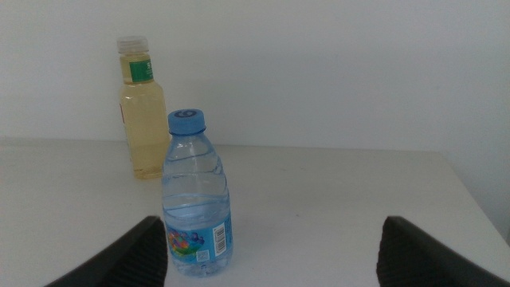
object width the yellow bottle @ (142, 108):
6 cm
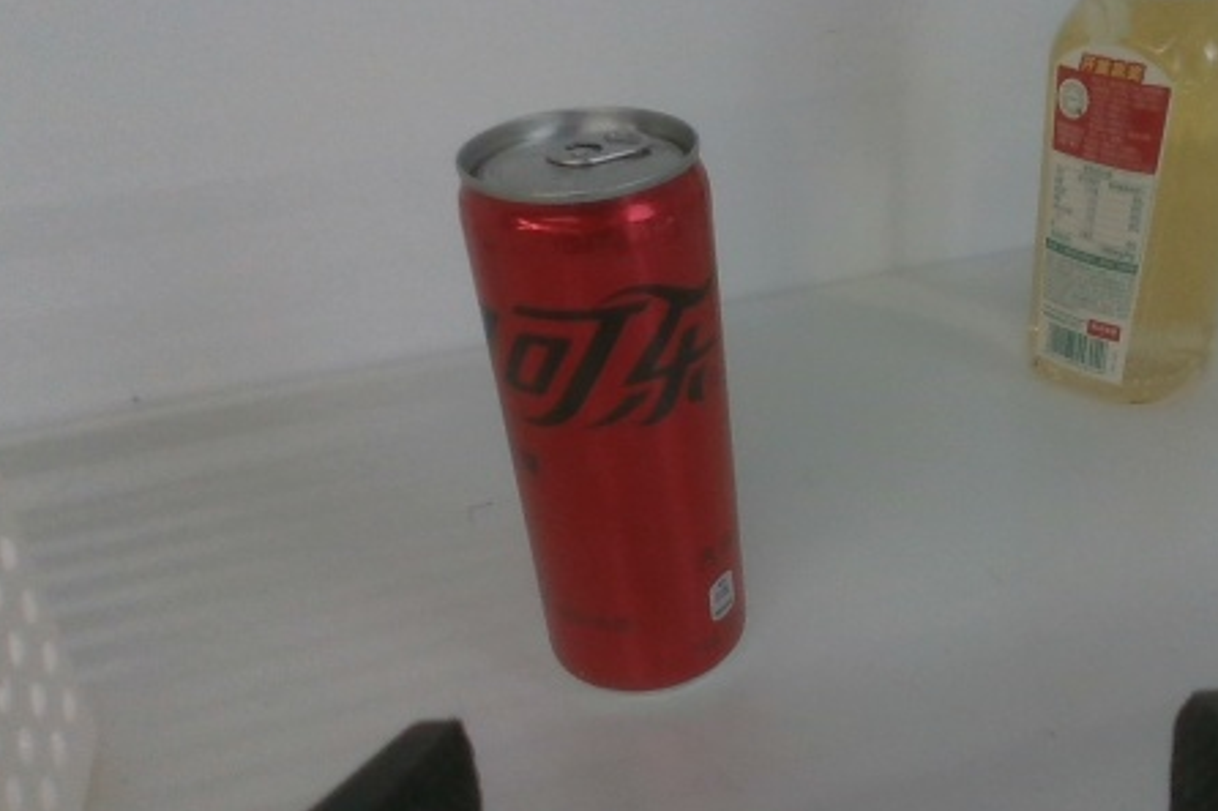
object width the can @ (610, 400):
5 cm
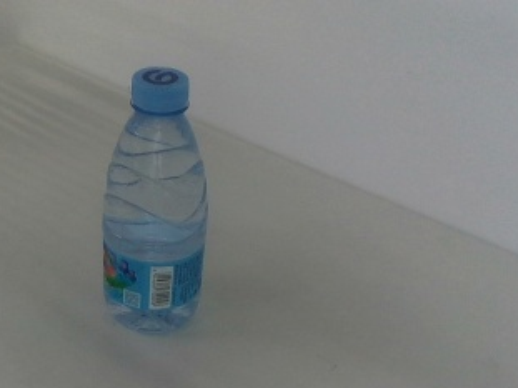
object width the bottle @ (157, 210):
6 cm
